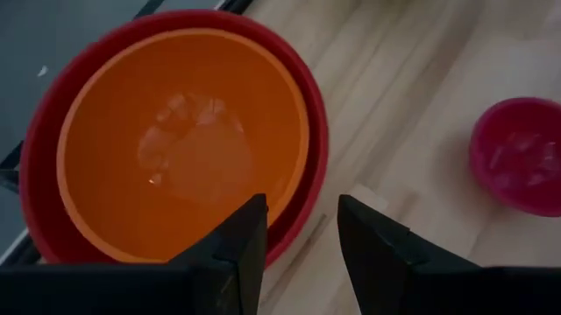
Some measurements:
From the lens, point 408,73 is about 35.5 cm away.
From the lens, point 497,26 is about 36.4 cm away.
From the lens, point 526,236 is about 29.3 cm away.
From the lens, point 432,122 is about 33.5 cm away.
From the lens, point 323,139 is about 24.0 cm away.
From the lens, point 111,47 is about 26.5 cm away.
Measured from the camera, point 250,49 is 25.7 cm away.
